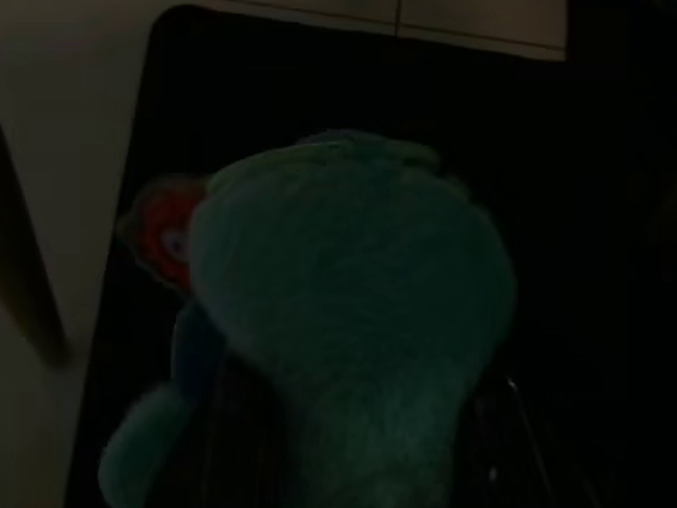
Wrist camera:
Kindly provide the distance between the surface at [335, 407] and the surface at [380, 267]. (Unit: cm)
1.8 centimeters.
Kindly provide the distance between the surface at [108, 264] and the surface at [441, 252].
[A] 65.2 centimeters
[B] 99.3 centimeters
[A]
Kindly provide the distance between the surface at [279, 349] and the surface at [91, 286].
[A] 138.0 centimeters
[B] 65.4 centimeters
[B]
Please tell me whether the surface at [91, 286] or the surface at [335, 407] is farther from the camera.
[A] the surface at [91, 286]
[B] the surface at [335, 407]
[A]
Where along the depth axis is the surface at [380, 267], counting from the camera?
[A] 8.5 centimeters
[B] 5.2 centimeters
[A]
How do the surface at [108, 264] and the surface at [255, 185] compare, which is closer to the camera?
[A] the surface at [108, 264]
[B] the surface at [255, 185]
[B]
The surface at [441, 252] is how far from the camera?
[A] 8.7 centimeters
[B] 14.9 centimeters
[A]
